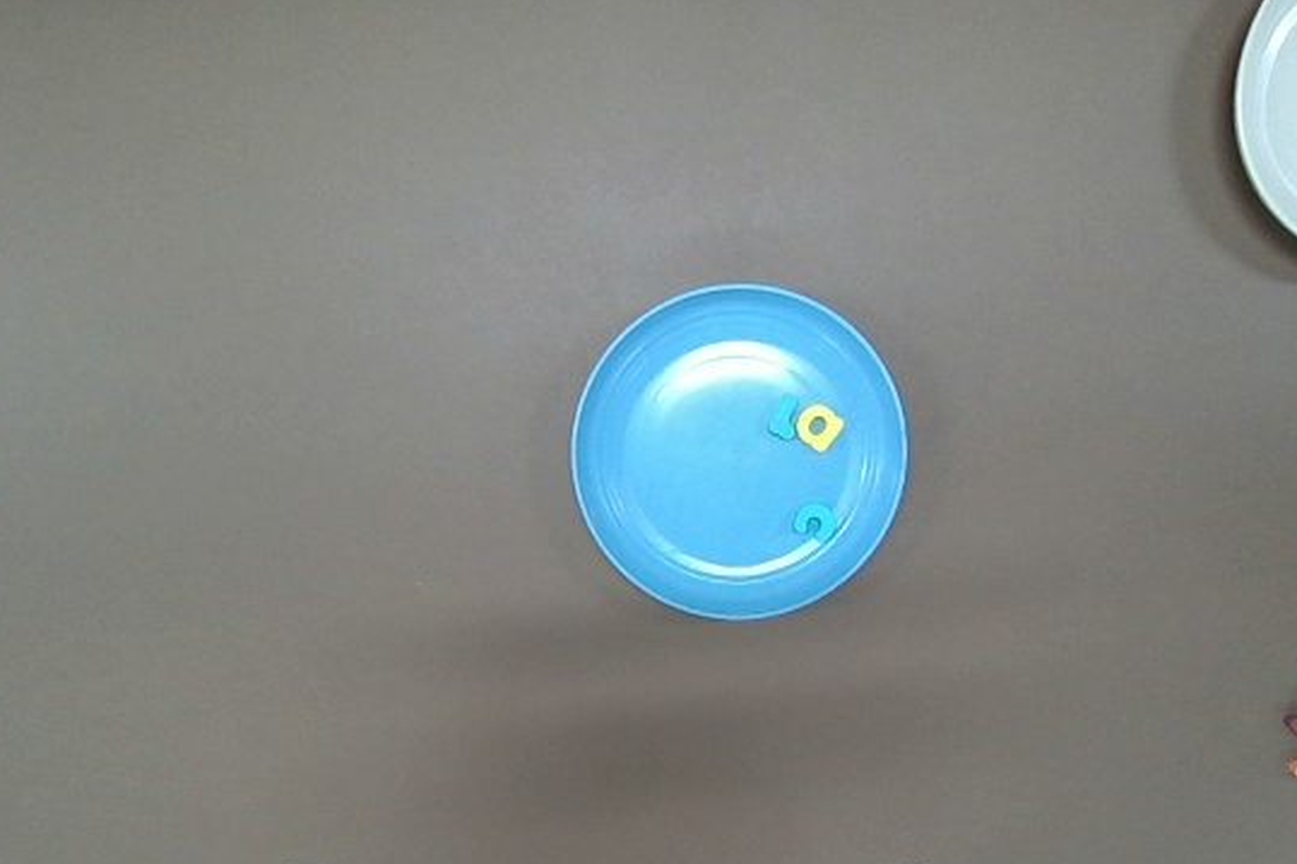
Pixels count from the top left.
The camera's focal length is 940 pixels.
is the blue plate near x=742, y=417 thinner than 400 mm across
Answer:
Yep.
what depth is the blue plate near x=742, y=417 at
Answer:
Approx. 22.2 in.
